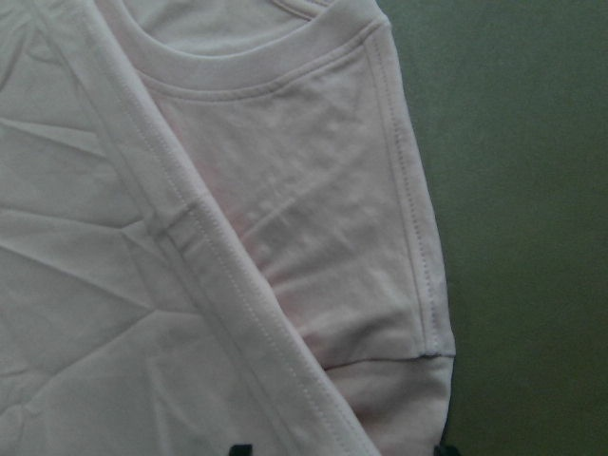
> Less than 30 centimeters from the camera: is that where pixel (308, 345) is?
A. No B. Yes
B. Yes
> Say how far pixel (308, 345) is from pixel (325, 202).
A. 2.4 centimeters B. 8.7 centimeters C. 5.6 centimeters D. 3.6 centimeters
C. 5.6 centimeters
> How far is pixel (485, 95) from where the picture was taken?
A. 8.8 centimeters B. 17.1 centimeters C. 4.5 centimeters
B. 17.1 centimeters
> Compute the depth of pixel (325, 202) in camera coordinates.
A. 2.2 centimeters B. 8.8 centimeters C. 17.7 centimeters D. 4.3 centimeters
C. 17.7 centimeters
> am i right that pixel (127, 228) is further from camera than pixel (313, 383)
A. No B. Yes
B. Yes
> How far off is pixel (171, 391) from whoever took this picture?
A. 17.7 centimeters B. 9.3 centimeters
A. 17.7 centimeters
